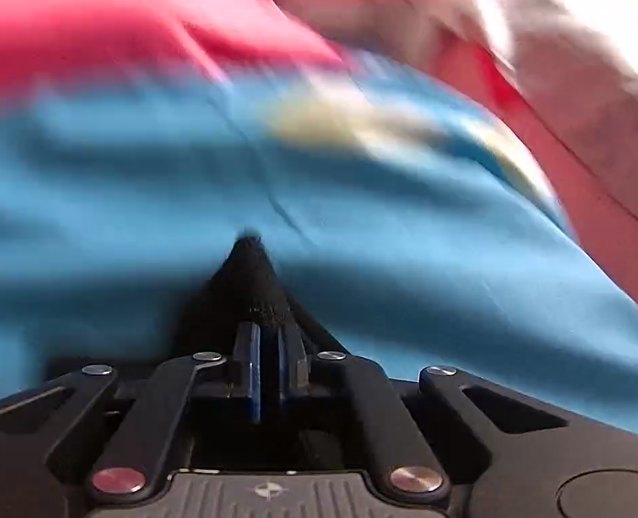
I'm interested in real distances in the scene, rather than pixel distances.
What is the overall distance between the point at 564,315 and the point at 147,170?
239 mm

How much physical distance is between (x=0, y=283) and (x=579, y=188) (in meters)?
0.675

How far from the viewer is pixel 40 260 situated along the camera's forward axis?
0.740ft

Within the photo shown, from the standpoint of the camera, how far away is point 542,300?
23.1 cm

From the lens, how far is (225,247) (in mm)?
239

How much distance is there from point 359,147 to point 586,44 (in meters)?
0.533

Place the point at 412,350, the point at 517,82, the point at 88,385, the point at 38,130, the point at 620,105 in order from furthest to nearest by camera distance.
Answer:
the point at 517,82 → the point at 620,105 → the point at 38,130 → the point at 412,350 → the point at 88,385

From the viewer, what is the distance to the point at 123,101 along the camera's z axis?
301 millimetres

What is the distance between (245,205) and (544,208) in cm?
20.4

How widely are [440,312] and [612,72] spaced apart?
1.839 feet

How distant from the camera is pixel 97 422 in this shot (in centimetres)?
7.4

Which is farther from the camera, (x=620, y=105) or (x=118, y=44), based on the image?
(x=620, y=105)

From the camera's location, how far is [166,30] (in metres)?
0.321

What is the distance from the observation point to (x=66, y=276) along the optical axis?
0.221m

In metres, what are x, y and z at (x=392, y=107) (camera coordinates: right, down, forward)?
(0.051, -0.102, 0.331)

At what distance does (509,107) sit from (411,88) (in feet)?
1.374

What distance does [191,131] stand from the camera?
0.949 feet

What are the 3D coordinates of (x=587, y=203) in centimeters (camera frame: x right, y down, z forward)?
(37.1, -6.7, 62.3)

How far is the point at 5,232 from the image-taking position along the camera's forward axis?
0.777 ft

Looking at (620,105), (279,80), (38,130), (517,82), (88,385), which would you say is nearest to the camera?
(88,385)

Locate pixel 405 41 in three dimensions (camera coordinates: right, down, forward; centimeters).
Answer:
(36.9, -87.4, 190.6)

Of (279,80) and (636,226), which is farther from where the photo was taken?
(636,226)

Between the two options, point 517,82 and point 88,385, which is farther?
point 517,82
